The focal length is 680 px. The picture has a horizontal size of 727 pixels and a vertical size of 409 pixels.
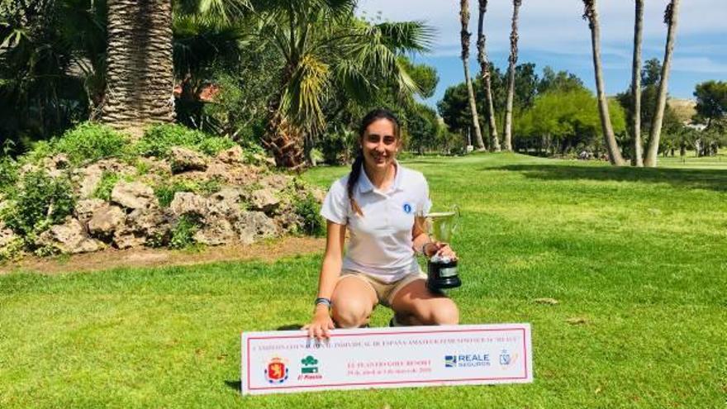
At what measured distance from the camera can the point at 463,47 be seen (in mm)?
37594

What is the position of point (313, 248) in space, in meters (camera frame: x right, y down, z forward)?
(-0.56, 0.49, 7.66)

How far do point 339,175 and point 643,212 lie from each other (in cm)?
960

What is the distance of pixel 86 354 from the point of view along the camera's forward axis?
162 inches

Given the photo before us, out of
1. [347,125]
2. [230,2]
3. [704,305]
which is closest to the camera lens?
[704,305]

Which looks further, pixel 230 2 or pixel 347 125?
pixel 347 125

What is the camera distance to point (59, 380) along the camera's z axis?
3682 mm

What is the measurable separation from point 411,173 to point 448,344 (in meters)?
0.96

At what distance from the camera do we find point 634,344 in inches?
166

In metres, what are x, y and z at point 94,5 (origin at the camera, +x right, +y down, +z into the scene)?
(-4.72, -3.49, 11.98)

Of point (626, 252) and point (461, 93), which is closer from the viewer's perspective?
point (626, 252)

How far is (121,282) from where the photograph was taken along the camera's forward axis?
609 centimetres

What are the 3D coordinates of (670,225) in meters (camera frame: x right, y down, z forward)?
(4.22, 0.28, 9.39)

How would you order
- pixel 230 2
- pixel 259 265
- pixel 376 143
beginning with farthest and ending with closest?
pixel 230 2 → pixel 259 265 → pixel 376 143

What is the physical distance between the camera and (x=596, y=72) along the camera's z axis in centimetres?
2392

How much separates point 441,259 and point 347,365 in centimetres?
71

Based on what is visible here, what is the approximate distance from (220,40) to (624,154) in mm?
63279

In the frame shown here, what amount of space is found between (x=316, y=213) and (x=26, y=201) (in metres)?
3.23

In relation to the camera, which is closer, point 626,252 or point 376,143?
point 376,143

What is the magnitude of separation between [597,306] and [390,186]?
7.63 feet

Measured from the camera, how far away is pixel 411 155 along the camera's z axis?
6247 cm

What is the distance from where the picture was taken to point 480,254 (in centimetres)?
735

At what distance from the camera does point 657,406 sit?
3.28 metres
